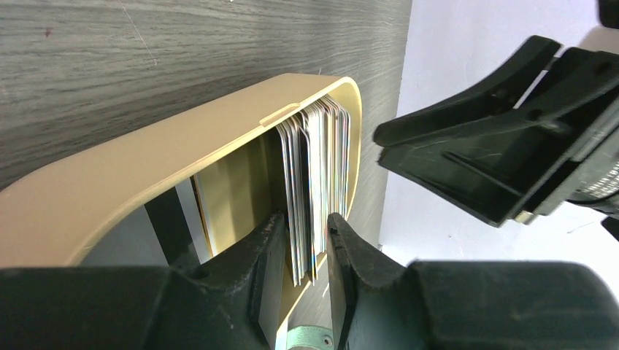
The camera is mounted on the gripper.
| lateral correction for the beige tray located at (x=63, y=205) | left |
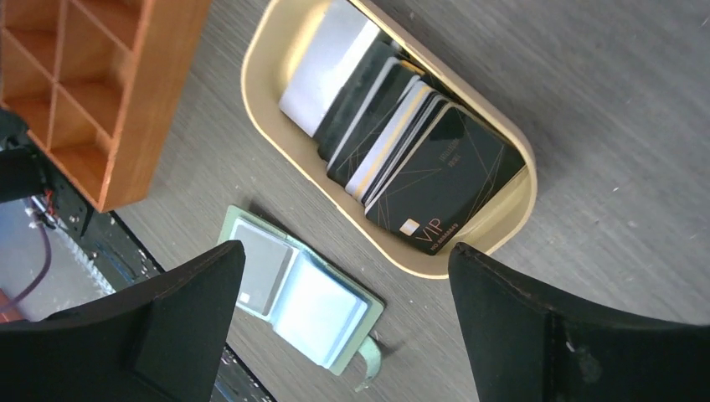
| lateral correction for the beige tray located at (x=291, y=17) | left |
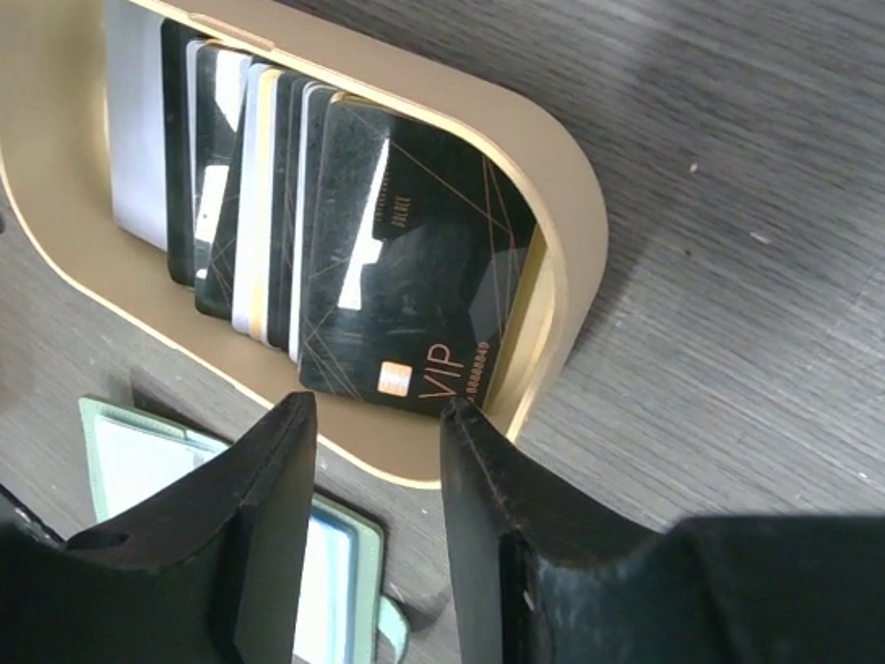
| lateral correction for the black card located at (x=423, y=232) | right |
